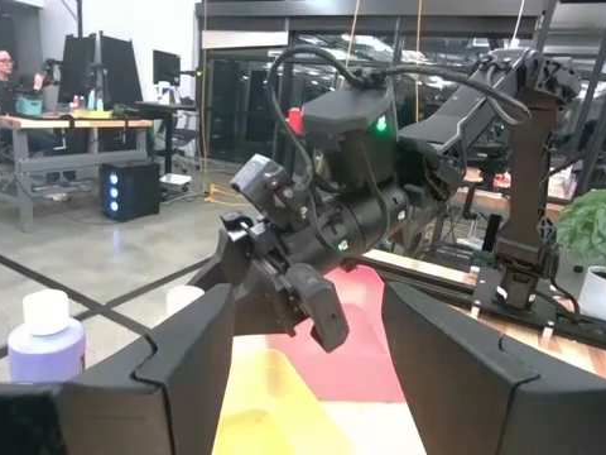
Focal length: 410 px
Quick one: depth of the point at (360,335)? about 2.0 feet
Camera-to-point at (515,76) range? about 1.5 feet
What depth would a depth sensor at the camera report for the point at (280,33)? about 16.6 feet
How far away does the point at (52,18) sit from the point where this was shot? about 14.0 feet
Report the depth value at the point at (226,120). about 17.9 feet
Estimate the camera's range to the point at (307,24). about 16.2 feet
